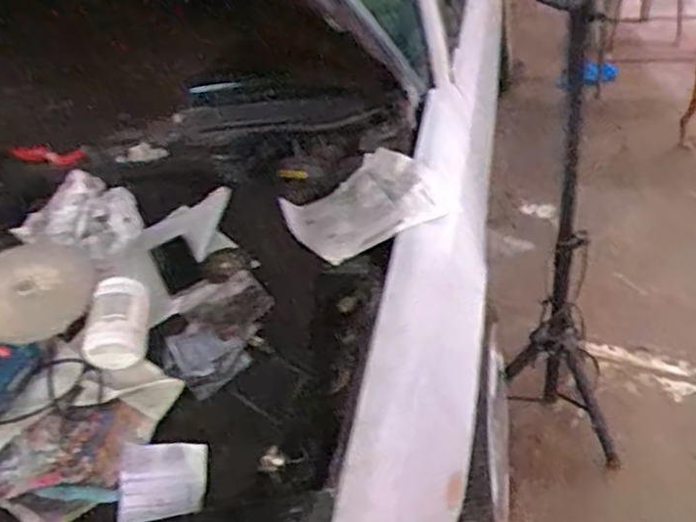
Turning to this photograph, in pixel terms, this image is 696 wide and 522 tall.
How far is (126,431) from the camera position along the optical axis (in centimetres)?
111.6

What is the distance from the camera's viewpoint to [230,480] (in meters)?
1.13

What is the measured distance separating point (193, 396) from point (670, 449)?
1.38 metres

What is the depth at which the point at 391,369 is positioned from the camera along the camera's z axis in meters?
1.12

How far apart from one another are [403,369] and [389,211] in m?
0.36

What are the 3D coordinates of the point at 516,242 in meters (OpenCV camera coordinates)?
(0.705, -0.076, 2.860)

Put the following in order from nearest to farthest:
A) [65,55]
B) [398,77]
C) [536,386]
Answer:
[65,55]
[398,77]
[536,386]

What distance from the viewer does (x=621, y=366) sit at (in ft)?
6.82

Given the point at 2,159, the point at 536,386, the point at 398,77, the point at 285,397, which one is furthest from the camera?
the point at 536,386

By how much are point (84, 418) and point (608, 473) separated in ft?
4.46

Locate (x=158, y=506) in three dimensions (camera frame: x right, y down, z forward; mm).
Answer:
(-300, 389, 1092)

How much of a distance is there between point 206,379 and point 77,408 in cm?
21.8

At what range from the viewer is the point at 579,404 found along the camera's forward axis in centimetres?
195.5

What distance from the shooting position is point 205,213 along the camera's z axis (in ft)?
4.63

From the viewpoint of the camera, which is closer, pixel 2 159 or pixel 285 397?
pixel 285 397

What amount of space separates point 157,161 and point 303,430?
2.747 ft

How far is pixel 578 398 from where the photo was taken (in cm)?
201.1

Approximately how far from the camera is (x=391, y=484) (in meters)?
0.99

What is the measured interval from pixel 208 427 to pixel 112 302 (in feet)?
0.90

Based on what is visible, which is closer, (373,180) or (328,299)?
(328,299)

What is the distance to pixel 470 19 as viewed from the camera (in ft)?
6.41

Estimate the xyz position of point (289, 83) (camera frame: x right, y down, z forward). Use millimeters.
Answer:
(-128, -391, 1515)

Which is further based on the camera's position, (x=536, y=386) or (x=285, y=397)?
(x=536, y=386)
